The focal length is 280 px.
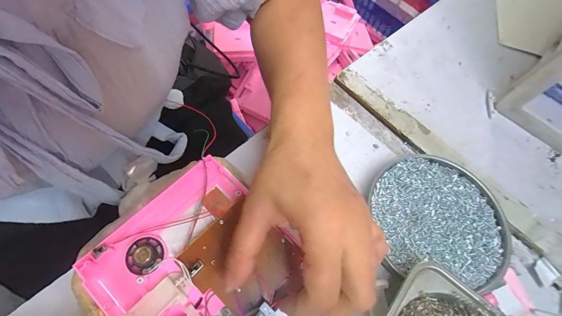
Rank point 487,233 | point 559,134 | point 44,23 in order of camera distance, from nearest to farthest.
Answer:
point 44,23 < point 487,233 < point 559,134

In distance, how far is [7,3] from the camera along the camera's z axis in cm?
14.7

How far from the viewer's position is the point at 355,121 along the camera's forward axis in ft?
1.12

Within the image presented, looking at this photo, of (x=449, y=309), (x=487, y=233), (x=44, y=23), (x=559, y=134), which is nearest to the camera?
(x=44, y=23)

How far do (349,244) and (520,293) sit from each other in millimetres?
223

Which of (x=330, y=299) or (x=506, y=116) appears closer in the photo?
(x=330, y=299)

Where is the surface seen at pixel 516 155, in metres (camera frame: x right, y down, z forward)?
(0.286, -0.003, 0.335)

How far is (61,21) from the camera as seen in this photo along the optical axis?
0.17m

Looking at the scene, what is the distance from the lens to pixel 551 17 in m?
0.45

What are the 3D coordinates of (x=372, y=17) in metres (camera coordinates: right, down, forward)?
(0.358, -0.552, 1.087)

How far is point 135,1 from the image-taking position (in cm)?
18.9

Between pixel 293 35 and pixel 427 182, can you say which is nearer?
pixel 293 35

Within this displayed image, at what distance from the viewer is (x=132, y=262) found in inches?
8.50

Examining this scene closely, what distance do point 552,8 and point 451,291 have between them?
1.685 feet

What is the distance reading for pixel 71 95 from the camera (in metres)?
0.18

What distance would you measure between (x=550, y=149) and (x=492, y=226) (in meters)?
0.16

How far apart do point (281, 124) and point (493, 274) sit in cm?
23.7

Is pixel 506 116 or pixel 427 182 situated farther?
pixel 506 116

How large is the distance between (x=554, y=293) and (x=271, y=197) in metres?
0.31

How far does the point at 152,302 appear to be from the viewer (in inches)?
8.28

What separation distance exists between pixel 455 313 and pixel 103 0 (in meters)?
0.34

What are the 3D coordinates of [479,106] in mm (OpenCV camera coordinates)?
(254, -66, 353)

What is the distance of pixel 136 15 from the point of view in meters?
0.19
